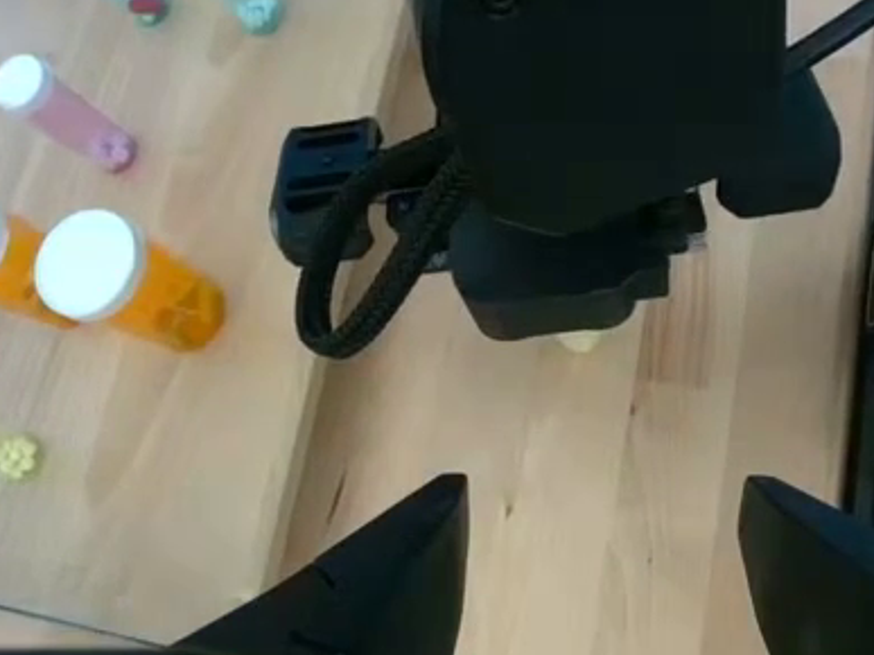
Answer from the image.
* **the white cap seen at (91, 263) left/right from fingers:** Left 0.187 m.
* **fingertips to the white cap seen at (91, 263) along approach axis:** 0.190 m.
